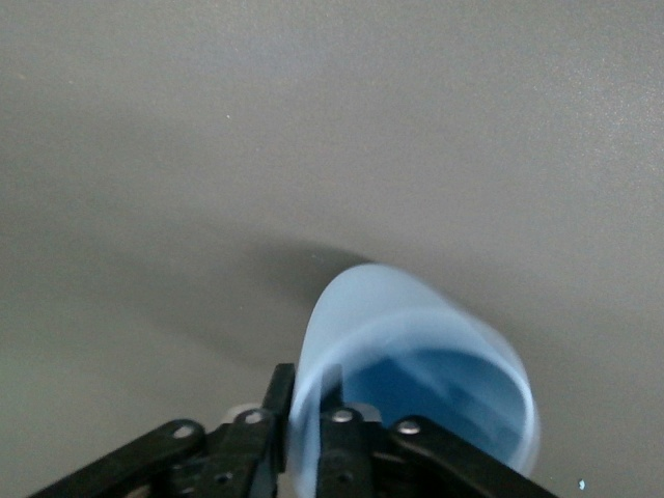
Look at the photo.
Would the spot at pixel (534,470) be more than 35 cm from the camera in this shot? No
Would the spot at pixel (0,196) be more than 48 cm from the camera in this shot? No
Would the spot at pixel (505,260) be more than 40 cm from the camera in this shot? No
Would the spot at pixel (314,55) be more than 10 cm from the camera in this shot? Yes
